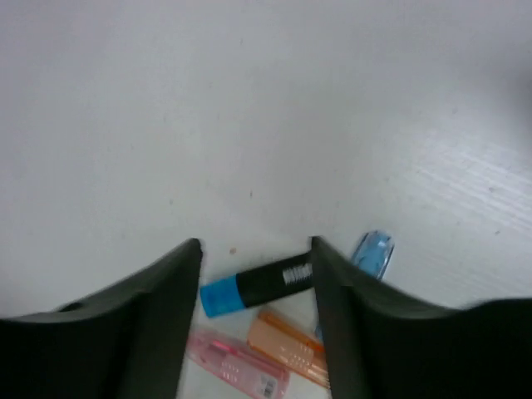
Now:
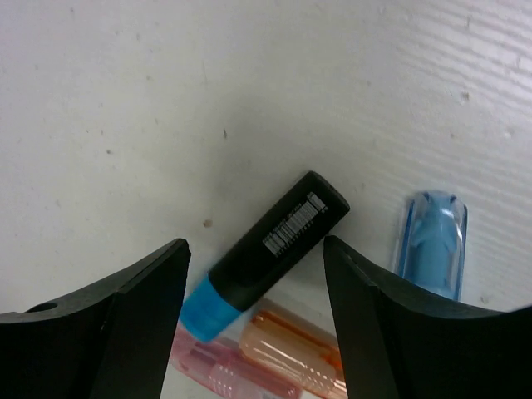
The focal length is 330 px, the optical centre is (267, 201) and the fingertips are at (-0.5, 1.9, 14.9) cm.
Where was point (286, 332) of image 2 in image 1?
[281, 325]
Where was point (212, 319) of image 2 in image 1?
[224, 305]
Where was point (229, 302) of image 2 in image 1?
[242, 297]
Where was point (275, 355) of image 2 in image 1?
[272, 342]
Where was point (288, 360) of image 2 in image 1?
[280, 346]
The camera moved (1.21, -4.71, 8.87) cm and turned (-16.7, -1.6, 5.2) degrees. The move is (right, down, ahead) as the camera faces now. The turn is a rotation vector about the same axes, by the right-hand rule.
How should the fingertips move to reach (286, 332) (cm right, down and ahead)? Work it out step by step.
In image 1: (281, 325)
Lens distortion: small
Corrected for the turn = (281, 325) rotated by (16.7, 1.6, -5.2) degrees = (295, 222)
Parallax in y = 222 - 332 = -110 px
Pixels from centre = 222 - 201 = 21 px
Depth = (focal length · move down - pixels from centre · move ahead) / parallax = (330 · (-4.71) - 21 · 8.87) / (-110) = (-1554.3 - 186.27) / (-110) = -1740.57 / (-110) = 15.8 cm
Right of the camera = (x - centre x) · depth / focal length = (286 - 267) · 15.8 / 330 = 0.9 cm
Down from the camera = (y - centre y) · depth / focal length = (332 - 201) · 15.8 / 330 = 6.3 cm
Offset = (right, down, depth) - fingertips = (0.9, 6.3, 15.8) - (-0.5, 1.9, 14.9) = (1.4, 4.4, 0.9) cm
Between the fingers? no
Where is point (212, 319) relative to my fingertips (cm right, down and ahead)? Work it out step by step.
In image 1: (224, 305)
Lens distortion: small
Corrected for the turn = (224, 305) rotated by (16.7, 1.6, -5.2) degrees = (240, 208)
Parallax in y = 208 - 319 = -111 px
Pixels from centre = 208 - 201 = 7 px
Depth = (focal length · move down - pixels from centre · move ahead) / parallax = (330 · (-4.71) - 7 · 8.87) / (-111) = (-1554.3 - 62.09) / (-111) = -1616.39 / (-111) = 14.6 cm
Right of the camera = (x - centre x) · depth / focal length = (212 - 267) · 14.6 / 330 = -2.4 cm
Down from the camera = (y - centre y) · depth / focal length = (319 - 201) · 14.6 / 330 = 5.2 cm
Offset = (right, down, depth) - fingertips = (-2.4, 5.2, 14.6) - (-0.5, 1.9, 14.9) = (-1.9, 3.3, -0.3) cm
Between the fingers? maybe
